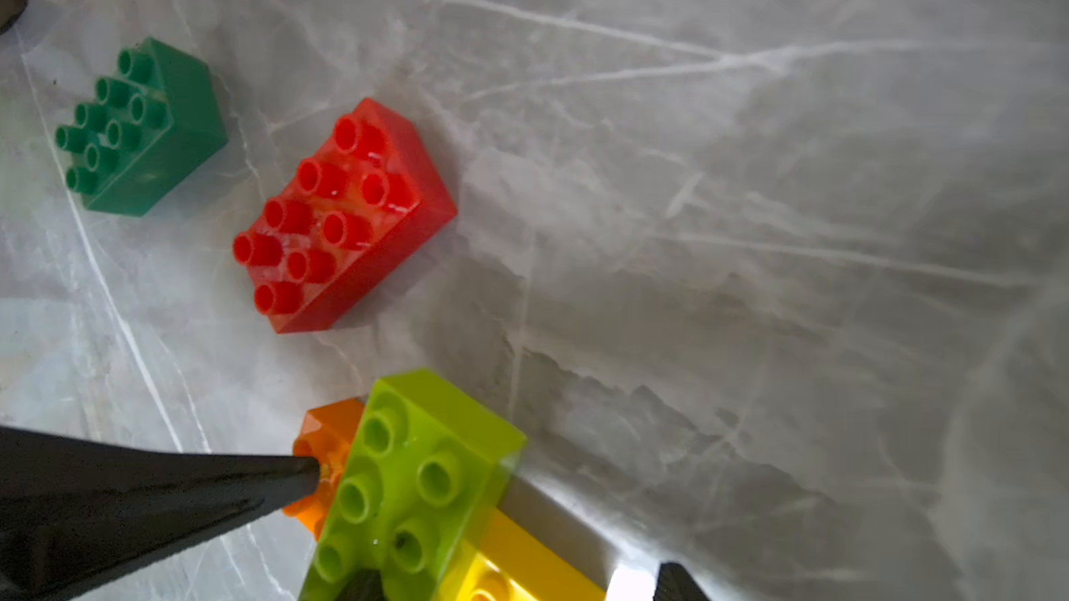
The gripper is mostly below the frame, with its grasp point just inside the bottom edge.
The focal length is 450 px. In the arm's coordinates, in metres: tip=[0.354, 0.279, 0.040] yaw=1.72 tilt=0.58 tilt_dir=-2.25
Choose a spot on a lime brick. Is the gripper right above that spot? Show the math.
Lime brick: pixel (418, 487)
Where the gripper would land: (559, 528)
Offset right in the picture ~ -0.017 m
Offset up in the picture ~ 0.023 m
Picture right, in the arm's axes = (cos(yaw), sin(yaw)) = (cos(1.72), sin(1.72)) = (-0.149, 0.989)
Picture up, in the arm's axes = (-sin(yaw), cos(yaw)) = (-0.989, -0.149)
Move = offset right * picture right + offset up * picture up = -0.017 * (-0.149, 0.989) + 0.023 * (-0.989, -0.149) = (-0.020, -0.020) m
New position = tip + move = (0.354, 0.279) + (-0.020, -0.020) = (0.334, 0.259) m
Length of the move = sqrt((-0.020)**2 + (-0.020)**2) = 0.028 m
Lined up (within 0.02 m)? 0.028 >= 0.02, so no
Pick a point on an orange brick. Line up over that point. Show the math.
Orange brick: pixel (331, 427)
Where the gripper would land: (559, 528)
Offset right in the picture ~ -0.062 m
Offset up in the picture ~ 0.024 m
Picture right, in the arm's axes = (cos(yaw), sin(yaw)) = (cos(1.72), sin(1.72)) = (-0.149, 0.989)
Picture up, in the arm's axes = (-sin(yaw), cos(yaw)) = (-0.989, -0.149)
Move = offset right * picture right + offset up * picture up = -0.062 * (-0.149, 0.989) + 0.024 * (-0.989, -0.149) = (-0.014, -0.065) m
New position = tip + move = (0.354, 0.279) + (-0.014, -0.065) = (0.340, 0.214) m
Length of the move = sqrt((-0.014)**2 + (-0.065)**2) = 0.066 m
Lined up already (within 0.02 m)? 0.066 >= 0.02, so no
